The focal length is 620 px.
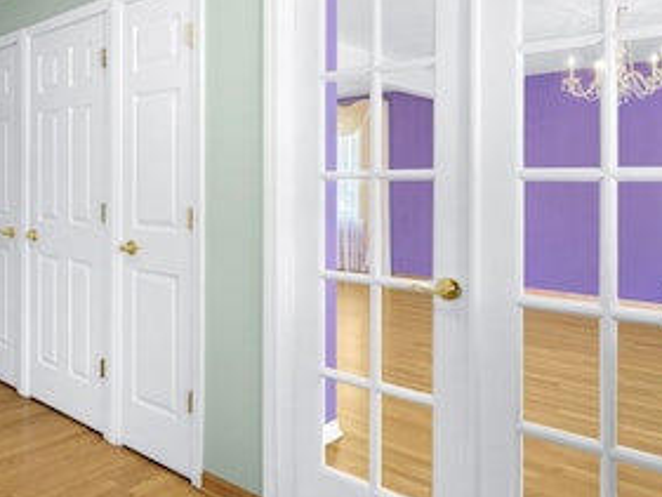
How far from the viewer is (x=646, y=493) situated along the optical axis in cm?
184

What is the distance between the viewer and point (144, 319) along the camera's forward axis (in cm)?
272

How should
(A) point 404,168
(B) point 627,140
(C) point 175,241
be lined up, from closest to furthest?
(B) point 627,140
(A) point 404,168
(C) point 175,241

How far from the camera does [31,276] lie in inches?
127

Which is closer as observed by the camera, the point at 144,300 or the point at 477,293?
the point at 477,293

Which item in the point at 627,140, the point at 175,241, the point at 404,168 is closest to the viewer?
the point at 627,140

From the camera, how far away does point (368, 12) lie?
2039 millimetres

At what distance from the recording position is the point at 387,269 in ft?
6.89

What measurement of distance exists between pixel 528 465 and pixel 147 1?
2.18 m

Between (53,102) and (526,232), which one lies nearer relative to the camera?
(526,232)

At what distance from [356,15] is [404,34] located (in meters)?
0.19

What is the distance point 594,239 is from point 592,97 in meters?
0.36

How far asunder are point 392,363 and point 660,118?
1003 mm

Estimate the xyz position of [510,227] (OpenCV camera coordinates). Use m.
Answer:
(0.45, -0.07, 1.88)

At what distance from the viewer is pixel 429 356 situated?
6.86 ft

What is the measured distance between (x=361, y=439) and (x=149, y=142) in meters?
1.43

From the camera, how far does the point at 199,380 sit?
2.51m

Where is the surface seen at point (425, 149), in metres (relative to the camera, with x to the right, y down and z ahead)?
(0.27, -0.31, 2.04)

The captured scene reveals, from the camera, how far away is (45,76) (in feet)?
9.85

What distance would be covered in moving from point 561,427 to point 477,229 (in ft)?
1.78

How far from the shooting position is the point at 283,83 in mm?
2199

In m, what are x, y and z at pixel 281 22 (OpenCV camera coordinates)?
(-0.18, -0.81, 2.17)

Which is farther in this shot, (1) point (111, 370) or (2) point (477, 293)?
(1) point (111, 370)
